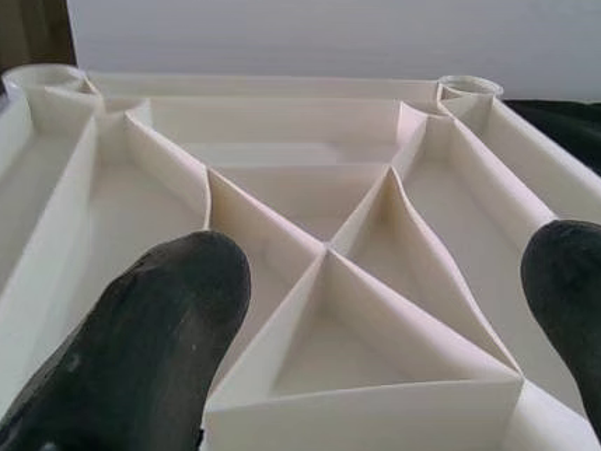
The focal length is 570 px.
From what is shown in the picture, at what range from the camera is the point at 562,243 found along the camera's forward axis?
0.089 m

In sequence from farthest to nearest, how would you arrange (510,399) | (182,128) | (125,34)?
1. (125,34)
2. (182,128)
3. (510,399)

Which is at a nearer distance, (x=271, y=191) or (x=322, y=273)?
(x=322, y=273)

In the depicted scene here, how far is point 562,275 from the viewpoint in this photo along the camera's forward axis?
0.086 m

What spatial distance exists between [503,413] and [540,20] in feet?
1.510

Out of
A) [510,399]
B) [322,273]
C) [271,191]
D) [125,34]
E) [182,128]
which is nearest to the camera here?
[510,399]

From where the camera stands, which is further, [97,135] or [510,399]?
[97,135]

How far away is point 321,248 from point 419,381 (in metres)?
0.069

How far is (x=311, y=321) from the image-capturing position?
217 millimetres

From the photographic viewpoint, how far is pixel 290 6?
497 millimetres

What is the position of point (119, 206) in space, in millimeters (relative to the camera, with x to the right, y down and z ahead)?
(-89, -9, 287)

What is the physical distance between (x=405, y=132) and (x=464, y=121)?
5.6 centimetres

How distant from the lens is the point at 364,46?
0.519m

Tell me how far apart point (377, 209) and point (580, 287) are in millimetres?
205

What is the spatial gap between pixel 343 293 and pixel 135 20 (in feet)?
1.222

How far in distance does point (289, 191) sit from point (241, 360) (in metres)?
0.139

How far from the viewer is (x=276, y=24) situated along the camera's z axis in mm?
504

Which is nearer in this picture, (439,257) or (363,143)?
(439,257)

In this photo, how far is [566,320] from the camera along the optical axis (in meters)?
0.084

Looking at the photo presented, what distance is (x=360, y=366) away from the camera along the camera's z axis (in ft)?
0.658

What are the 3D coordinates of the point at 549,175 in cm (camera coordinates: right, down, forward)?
(15.1, -3.0, 33.4)

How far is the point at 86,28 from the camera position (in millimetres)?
494

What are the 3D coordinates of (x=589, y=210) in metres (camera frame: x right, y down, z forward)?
(0.156, -0.008, 0.296)
